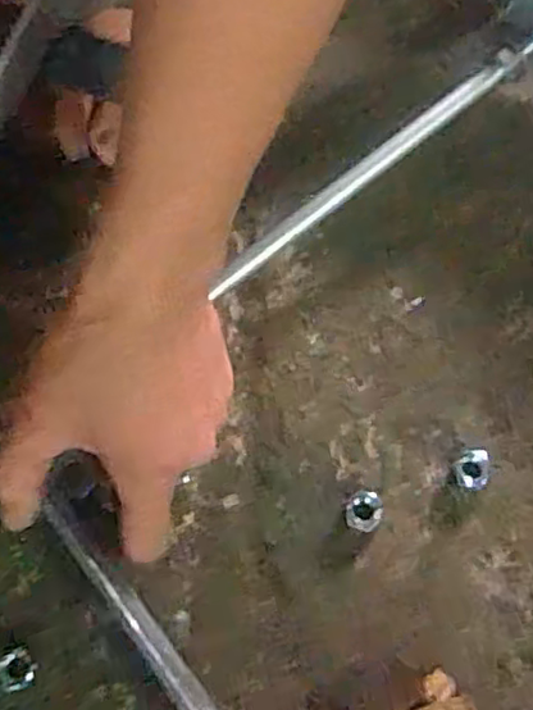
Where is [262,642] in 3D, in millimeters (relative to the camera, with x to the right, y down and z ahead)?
(-2, 143, 404)

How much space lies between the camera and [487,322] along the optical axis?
454mm

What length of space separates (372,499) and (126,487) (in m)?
0.13

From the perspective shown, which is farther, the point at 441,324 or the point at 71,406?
the point at 441,324

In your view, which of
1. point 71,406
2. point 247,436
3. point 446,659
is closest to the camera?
point 71,406

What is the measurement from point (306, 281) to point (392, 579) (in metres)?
0.17

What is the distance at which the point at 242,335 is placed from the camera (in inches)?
17.79

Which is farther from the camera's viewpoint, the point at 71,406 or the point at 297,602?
the point at 297,602

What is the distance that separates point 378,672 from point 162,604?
11.2cm

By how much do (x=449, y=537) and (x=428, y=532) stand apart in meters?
0.01

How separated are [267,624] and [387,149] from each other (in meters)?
0.26

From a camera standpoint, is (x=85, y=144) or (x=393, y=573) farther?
(x=85, y=144)

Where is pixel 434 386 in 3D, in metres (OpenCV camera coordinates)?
(0.093, 0.017, 0.437)

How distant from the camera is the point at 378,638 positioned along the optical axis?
0.40m

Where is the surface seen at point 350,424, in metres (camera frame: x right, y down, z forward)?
(0.045, 0.038, 0.431)

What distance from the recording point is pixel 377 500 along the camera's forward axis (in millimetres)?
416

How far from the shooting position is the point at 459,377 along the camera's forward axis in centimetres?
44.0

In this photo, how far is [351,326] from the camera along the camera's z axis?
1.466ft

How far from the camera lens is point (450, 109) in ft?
1.45

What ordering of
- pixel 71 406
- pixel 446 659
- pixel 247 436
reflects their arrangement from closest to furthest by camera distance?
1. pixel 71 406
2. pixel 446 659
3. pixel 247 436

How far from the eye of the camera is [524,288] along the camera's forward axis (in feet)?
1.50

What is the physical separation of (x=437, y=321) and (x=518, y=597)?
0.15 m

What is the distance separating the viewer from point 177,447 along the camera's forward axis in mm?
371
